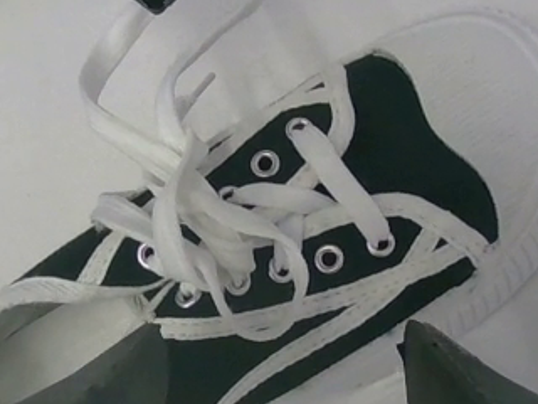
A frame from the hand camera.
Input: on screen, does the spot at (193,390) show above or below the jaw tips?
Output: Below.
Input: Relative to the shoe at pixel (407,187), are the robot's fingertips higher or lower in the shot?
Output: Lower.
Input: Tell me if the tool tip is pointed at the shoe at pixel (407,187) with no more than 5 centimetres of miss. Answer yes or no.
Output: Yes.
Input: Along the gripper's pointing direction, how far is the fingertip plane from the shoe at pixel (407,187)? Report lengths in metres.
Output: ~0.062 metres.
